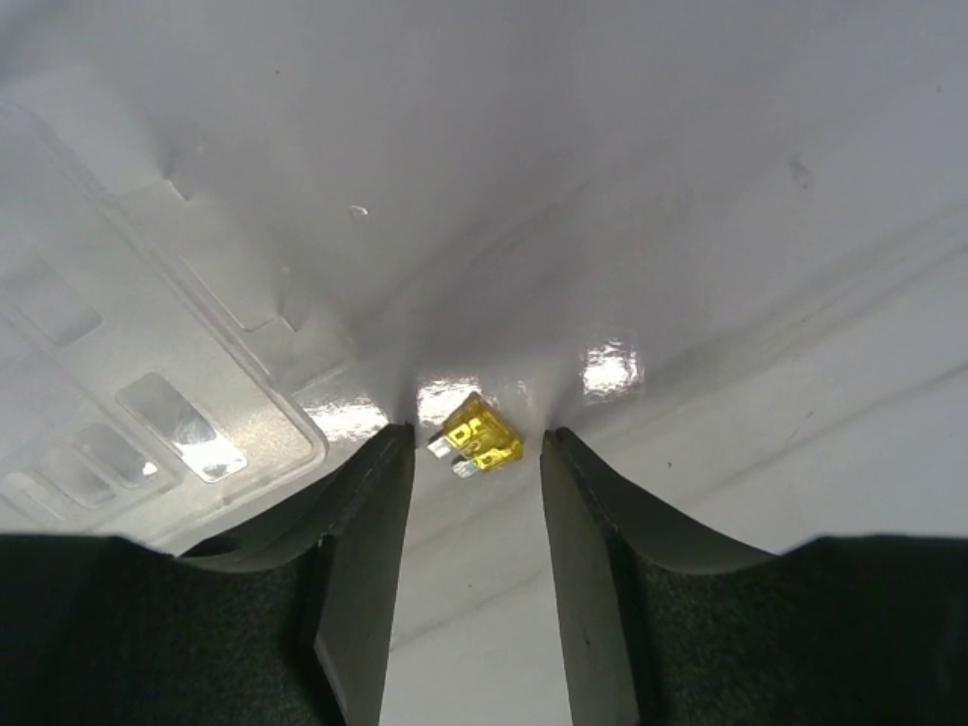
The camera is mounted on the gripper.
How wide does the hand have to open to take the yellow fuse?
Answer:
0.018 m.
